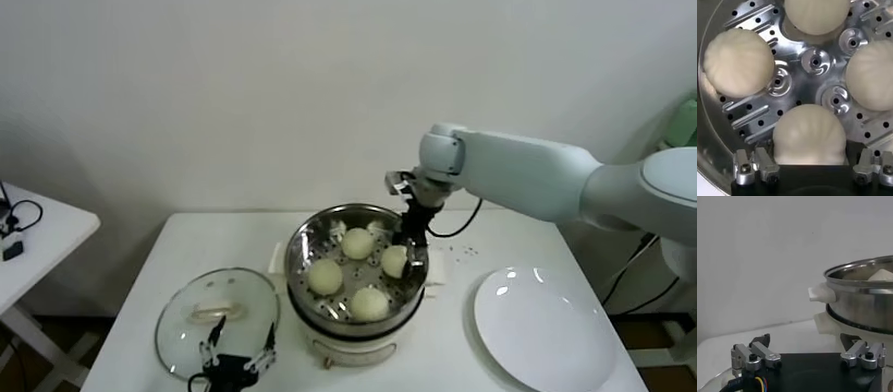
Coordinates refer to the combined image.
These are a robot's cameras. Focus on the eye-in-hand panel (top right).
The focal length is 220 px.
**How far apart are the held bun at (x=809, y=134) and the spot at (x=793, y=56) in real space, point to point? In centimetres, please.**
10 cm

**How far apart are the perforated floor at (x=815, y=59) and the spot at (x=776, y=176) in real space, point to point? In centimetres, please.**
16 cm

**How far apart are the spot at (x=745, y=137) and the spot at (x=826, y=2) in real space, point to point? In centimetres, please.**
18 cm

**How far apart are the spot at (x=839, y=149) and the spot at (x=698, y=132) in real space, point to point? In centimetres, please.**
14 cm

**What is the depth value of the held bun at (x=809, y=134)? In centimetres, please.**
22 cm

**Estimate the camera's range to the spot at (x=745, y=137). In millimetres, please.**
254 mm

